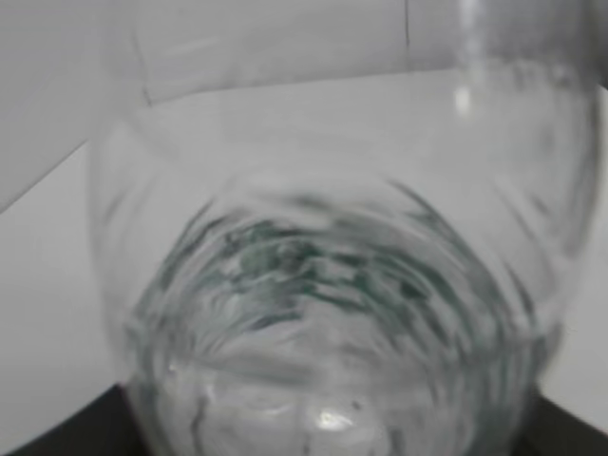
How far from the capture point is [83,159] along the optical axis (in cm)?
51.3

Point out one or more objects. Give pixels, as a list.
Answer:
- bottle (323, 286)

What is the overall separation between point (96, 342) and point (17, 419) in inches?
2.14

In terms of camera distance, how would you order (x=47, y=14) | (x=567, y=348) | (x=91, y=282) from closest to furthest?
(x=567, y=348), (x=91, y=282), (x=47, y=14)

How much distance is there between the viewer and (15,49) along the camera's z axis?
0.437 m

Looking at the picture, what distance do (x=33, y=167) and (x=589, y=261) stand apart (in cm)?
48.1

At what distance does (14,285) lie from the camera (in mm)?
339

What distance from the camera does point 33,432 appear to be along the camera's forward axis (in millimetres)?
235

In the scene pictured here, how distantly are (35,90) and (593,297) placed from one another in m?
0.496

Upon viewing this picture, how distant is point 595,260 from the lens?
29.1cm

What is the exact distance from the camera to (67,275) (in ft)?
1.122

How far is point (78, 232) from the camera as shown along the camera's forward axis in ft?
1.282

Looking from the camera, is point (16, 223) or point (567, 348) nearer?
point (567, 348)

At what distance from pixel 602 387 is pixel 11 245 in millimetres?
416

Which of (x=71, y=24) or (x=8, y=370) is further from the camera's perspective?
(x=71, y=24)

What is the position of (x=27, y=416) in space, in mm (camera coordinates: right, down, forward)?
(-143, 106, 244)

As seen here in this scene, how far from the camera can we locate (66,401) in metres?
0.249

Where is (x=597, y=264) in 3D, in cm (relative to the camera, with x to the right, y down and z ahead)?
(17.9, 3.2, 28.7)
